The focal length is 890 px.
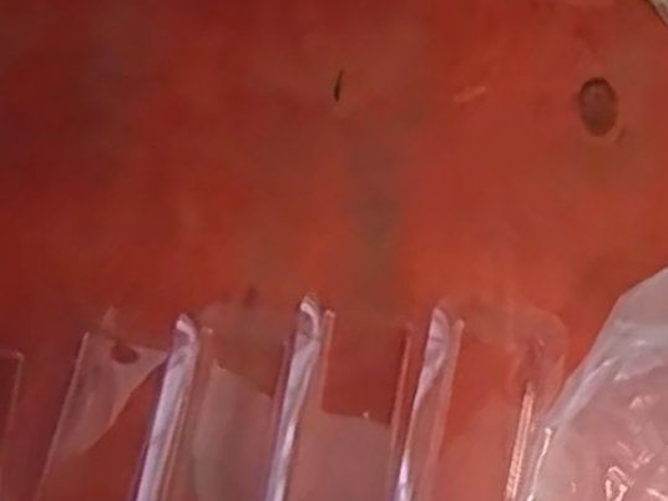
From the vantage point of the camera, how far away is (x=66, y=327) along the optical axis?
0.335 meters

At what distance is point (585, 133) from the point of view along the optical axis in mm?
313

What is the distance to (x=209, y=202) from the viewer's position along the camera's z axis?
34.0 centimetres

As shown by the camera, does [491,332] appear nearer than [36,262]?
Yes

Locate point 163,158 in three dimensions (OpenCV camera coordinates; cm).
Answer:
(-6.2, -3.5, 34.6)

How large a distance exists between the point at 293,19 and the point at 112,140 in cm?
8.1

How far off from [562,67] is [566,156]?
34 millimetres

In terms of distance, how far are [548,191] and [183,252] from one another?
0.439 feet

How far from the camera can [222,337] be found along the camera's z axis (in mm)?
332

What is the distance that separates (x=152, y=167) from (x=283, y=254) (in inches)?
2.40

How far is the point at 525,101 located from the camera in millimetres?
319

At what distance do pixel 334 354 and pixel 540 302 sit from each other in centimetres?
7.4

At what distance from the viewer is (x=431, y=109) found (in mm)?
326

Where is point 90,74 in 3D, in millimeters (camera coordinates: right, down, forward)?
(-92, -68, 356)

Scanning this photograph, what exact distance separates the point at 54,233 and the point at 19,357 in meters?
0.045

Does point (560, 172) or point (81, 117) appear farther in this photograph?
point (81, 117)

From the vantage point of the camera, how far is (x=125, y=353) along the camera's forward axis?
0.331m

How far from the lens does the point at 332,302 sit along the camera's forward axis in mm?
323

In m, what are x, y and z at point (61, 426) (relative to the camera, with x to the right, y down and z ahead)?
(-0.090, 0.059, 0.328)

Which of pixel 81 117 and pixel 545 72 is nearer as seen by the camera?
pixel 545 72

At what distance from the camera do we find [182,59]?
350mm
